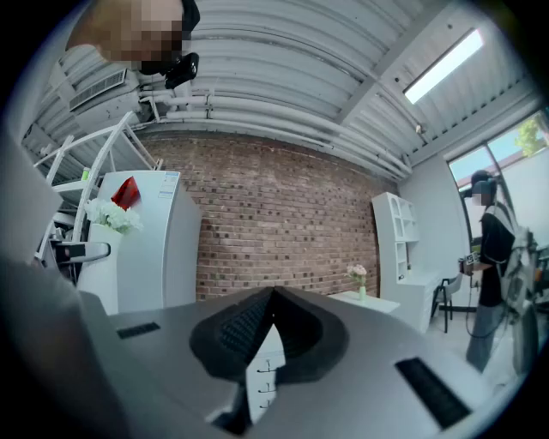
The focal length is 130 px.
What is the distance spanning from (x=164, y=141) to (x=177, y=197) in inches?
51.14

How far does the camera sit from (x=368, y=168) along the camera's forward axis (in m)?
1.96

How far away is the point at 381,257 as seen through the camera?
1.40 m

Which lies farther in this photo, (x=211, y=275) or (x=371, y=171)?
(x=371, y=171)

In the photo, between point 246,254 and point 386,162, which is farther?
point 386,162

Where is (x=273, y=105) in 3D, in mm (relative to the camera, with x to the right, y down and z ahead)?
(-23, -1129, 1041)

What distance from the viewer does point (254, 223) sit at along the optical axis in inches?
46.11

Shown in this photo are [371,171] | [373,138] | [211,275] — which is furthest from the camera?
[371,171]

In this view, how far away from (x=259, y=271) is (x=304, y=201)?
83.8 centimetres

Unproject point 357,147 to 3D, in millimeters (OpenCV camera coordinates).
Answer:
(1146, -1006, 1503)

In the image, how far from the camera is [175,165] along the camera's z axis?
42.56 inches

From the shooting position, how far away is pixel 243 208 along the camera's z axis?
3.855 feet

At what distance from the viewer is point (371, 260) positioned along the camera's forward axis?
1449mm

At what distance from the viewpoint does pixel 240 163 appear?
1284mm

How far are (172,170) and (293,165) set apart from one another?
132.6cm

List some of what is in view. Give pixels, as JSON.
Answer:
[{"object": "standing person", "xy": [494, 258]}]

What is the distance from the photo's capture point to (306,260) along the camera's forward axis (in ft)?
3.99

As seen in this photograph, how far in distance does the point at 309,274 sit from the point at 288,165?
120.9 centimetres
